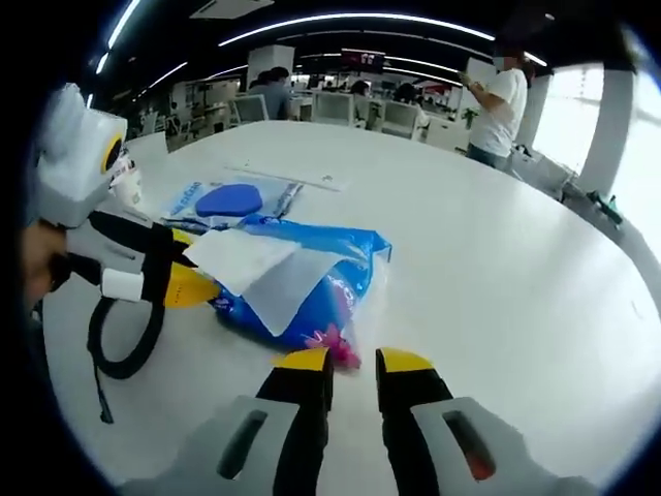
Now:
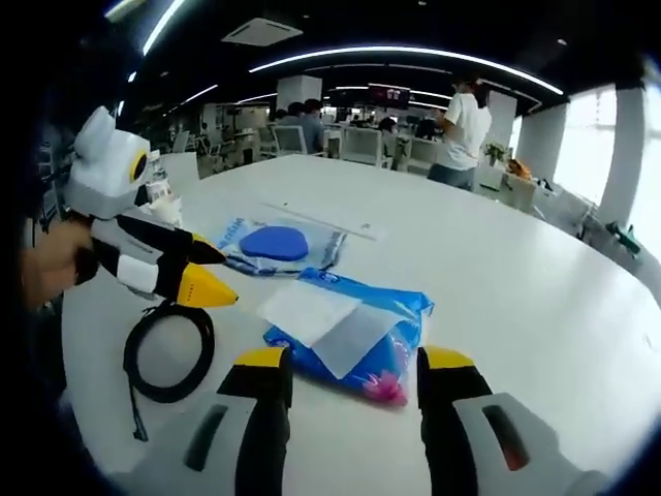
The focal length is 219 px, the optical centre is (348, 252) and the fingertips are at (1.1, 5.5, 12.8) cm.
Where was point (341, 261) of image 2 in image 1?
[293, 210]
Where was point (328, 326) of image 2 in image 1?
[260, 270]
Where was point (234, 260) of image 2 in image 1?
[188, 222]
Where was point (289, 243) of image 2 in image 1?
[243, 198]
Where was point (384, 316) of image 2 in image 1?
[326, 258]
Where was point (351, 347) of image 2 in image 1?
[288, 296]
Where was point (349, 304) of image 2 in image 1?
[288, 247]
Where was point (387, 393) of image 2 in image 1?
[336, 351]
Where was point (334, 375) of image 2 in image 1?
[269, 331]
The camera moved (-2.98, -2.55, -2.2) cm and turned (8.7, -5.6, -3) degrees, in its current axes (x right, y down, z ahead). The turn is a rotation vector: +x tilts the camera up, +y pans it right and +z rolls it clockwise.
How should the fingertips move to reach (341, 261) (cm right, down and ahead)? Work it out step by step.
Same point in image 1: (293, 210)
Lens distortion: too large to triangulate
Estimated depth: about 32.2 cm
Right of the camera = (x - centre x) * depth / focal length = (341 - 348) * 32.2 / 219 = -1.0 cm
Down from the camera = (y - centre y) * depth / focal length = (261 - 252) * 32.2 / 219 = 1.3 cm
From the fingertips = (right, down, depth) - fingertips = (-1.0, 1.3, 32.2) - (1.1, 5.5, 12.8) = (-2.1, -4.2, 19.4) cm
Would the fingertips close on that exact spot? no
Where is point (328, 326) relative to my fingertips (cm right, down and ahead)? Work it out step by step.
Same point in image 1: (260, 270)
Lens distortion: too large to triangulate
Estimated depth: about 15.4 cm
Right of the camera: about -1.4 cm
Down from the camera: about 5.4 cm
From the fingertips = (right, down, depth) - fingertips = (-1.4, 5.4, 15.4) - (1.1, 5.5, 12.8) = (-2.5, -0.1, 2.6) cm
Would the fingertips close on that exact spot? no
